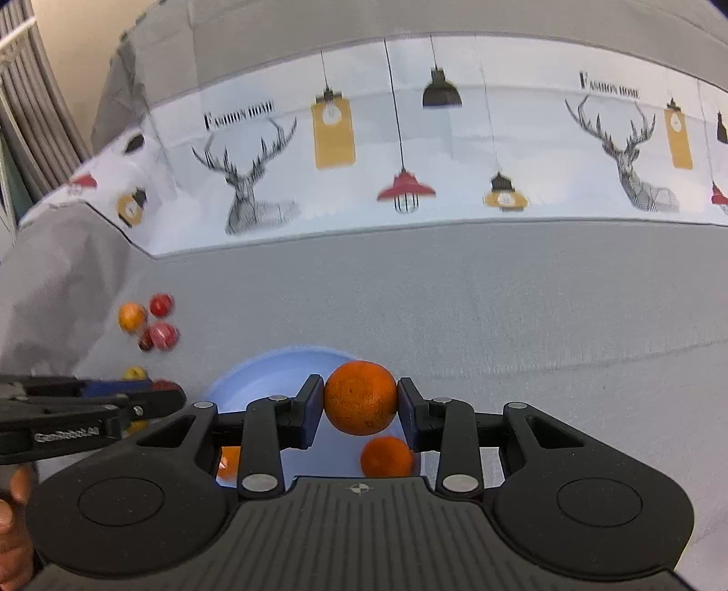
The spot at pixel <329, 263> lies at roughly 39.4 cm from the camera.
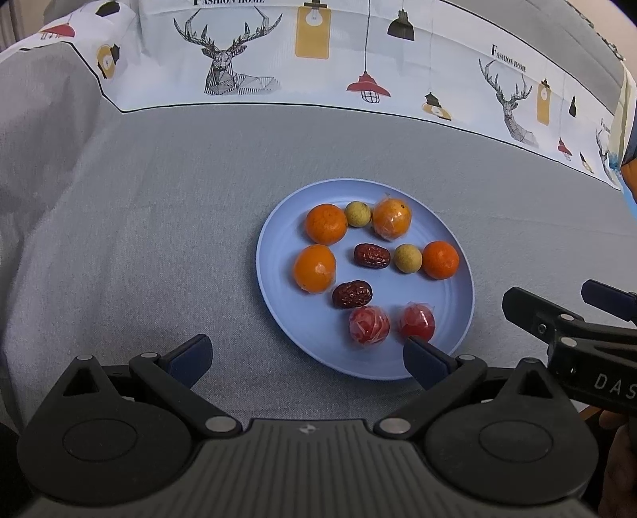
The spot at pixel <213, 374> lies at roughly 20.1 cm from the camera.
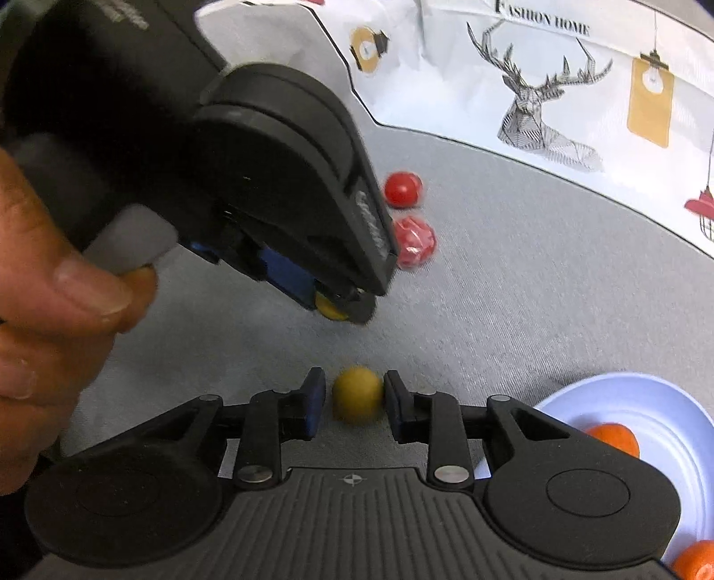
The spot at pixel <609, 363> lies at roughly 15.8 cm from the camera.
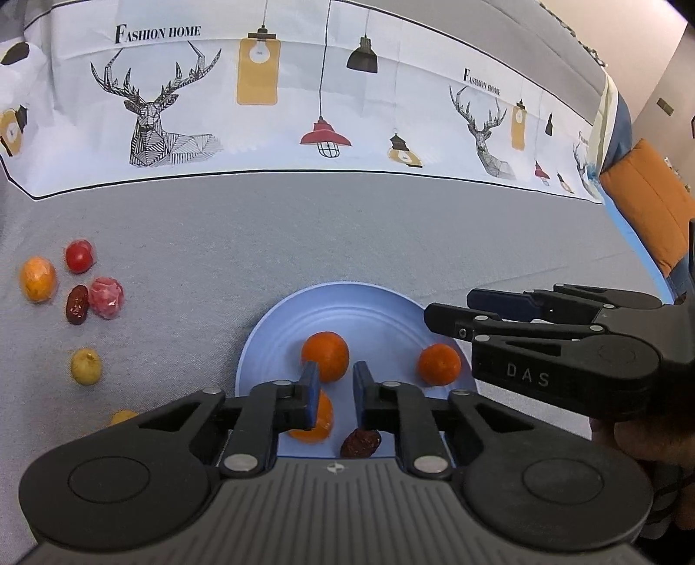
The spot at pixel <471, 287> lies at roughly 36.5 cm from the camera.
